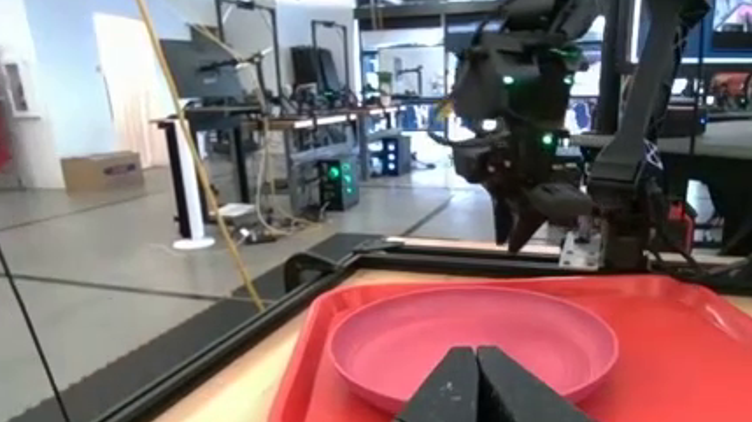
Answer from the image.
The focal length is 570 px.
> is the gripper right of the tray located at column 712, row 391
no
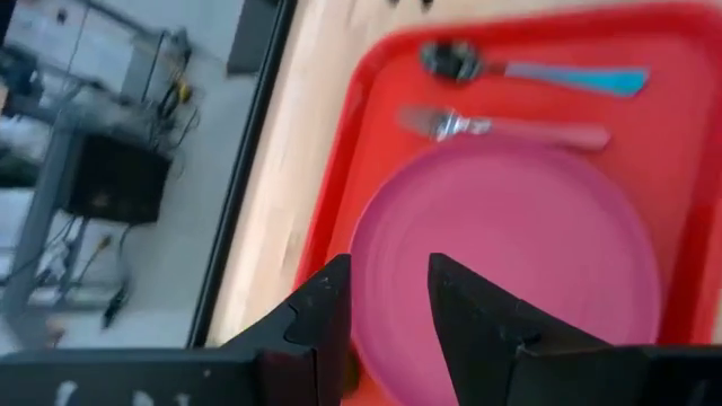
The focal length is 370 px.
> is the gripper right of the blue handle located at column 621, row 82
no
